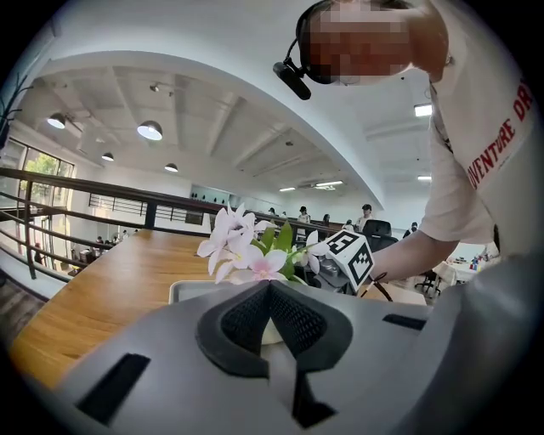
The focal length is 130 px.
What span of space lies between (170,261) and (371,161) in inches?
162.05

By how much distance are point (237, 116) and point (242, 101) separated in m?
0.66

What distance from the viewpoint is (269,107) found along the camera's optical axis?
111.8 cm

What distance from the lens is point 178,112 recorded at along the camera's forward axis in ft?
9.07

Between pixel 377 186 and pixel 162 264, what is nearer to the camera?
pixel 162 264

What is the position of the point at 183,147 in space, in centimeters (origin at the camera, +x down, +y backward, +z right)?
(-326.8, -486.5, -403.3)

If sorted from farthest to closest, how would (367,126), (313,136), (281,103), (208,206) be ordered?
(367,126) → (313,136) → (281,103) → (208,206)

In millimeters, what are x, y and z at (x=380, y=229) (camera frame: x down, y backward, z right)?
(134, -1140, 1197)

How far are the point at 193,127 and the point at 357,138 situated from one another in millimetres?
4964

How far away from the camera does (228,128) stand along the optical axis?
3677mm

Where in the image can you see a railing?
[86,191]

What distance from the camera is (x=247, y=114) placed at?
9.659ft

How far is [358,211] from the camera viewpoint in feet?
15.53

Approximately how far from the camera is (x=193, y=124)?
3.41 meters

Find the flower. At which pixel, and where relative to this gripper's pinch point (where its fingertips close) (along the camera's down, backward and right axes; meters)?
(242, 251), offset (-0.012, -0.044, -0.042)

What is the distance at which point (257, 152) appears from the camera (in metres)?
4.72

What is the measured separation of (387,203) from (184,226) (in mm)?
8779

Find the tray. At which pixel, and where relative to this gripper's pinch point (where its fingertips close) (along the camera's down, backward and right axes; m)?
(189, 289), offset (0.099, -0.114, -0.179)

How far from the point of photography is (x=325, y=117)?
4.935ft

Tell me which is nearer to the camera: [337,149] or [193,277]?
[193,277]
